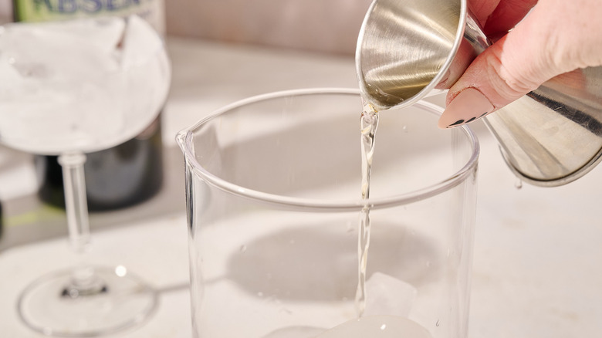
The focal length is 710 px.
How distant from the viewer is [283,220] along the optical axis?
29 cm

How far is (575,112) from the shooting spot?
377 mm

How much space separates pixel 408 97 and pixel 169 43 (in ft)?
2.59

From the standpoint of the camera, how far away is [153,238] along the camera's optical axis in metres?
0.63

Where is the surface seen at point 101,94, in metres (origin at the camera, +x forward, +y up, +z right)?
(0.52, 0.05, -0.15)

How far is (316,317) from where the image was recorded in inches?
12.1

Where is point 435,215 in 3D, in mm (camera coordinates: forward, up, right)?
(298, -20, 56)

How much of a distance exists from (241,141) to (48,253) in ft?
1.08

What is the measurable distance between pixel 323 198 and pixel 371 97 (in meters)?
0.08

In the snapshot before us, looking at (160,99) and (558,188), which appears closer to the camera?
(160,99)

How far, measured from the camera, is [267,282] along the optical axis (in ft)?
0.99

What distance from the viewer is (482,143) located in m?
0.80

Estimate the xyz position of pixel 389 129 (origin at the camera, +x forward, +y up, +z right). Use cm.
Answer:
(41, 2, 5)

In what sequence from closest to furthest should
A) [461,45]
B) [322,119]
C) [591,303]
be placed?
[461,45] < [322,119] < [591,303]

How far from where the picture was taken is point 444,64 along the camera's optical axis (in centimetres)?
31

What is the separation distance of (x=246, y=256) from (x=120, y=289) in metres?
0.31

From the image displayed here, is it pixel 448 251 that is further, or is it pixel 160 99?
pixel 160 99

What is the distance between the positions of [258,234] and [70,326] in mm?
291

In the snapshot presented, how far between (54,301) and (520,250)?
1.28ft

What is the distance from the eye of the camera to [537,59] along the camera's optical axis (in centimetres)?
33

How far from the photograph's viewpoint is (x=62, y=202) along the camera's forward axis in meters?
0.68

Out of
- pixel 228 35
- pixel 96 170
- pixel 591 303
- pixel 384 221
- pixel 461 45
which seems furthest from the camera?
pixel 228 35

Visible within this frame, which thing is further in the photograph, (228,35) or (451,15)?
(228,35)
